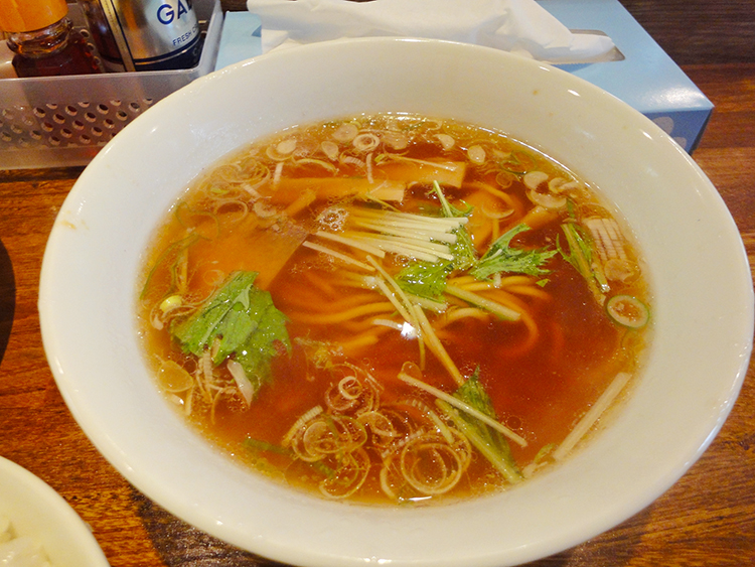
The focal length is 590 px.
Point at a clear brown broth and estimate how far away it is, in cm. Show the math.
Location: (485, 345)
Edges: (147, 269), (642, 337)
Span in the image = sqrt((642 - 147)**2 + (337 - 269)**2) = 500 px
Physical span ~ 16.1 cm
Depth = focal length * physical span / span in the image = 590 * 16.1 / 500 = 19.0 cm
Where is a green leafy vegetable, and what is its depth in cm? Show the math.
Location: (237, 327)
Edges: (173, 325), (288, 337)
Span in the image = sqrt((288 - 173)**2 + (337 - 325)**2) = 116 px
Physical span ~ 3.7 cm
Depth = focal length * physical span / span in the image = 590 * 3.7 / 116 = 18.8 cm
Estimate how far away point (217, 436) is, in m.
0.167
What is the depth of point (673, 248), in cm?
18.5
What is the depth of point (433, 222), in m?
0.218
